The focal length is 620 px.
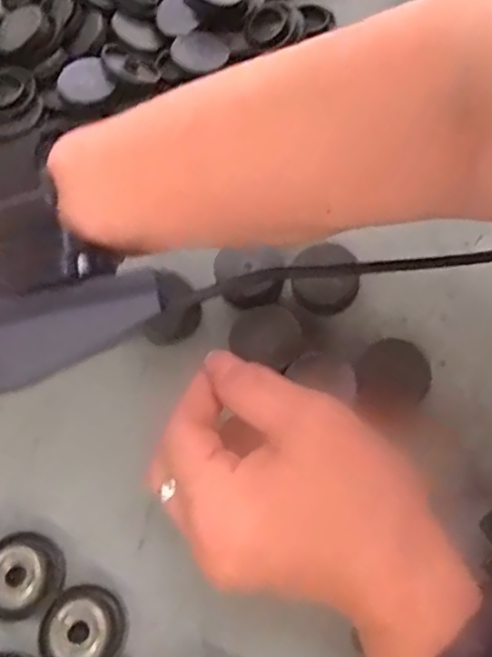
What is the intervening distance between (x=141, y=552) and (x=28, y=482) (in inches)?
2.40

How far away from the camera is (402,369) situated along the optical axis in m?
0.272

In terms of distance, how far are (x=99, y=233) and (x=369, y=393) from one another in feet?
0.435

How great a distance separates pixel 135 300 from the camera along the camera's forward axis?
218 mm

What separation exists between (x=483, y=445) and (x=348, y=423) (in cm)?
8.7

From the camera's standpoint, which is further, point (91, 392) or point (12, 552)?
point (91, 392)

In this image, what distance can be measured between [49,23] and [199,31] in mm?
86

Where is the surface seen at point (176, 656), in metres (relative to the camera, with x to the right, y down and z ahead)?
(-0.025, 0.124, 0.252)

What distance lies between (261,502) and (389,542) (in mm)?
44

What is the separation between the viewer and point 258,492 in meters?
0.207

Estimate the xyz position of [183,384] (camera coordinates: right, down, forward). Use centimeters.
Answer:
(-2.7, 2.4, 29.0)

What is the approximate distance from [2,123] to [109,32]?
84 millimetres

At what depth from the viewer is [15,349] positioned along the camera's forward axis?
0.716ft

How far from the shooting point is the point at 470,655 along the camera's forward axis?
0.635 feet

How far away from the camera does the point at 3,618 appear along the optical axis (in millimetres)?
260

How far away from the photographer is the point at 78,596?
25.8cm

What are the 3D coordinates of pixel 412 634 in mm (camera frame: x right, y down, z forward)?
(53, 95, 202)

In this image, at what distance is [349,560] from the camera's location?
0.206 m

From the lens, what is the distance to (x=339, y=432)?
21.7 centimetres
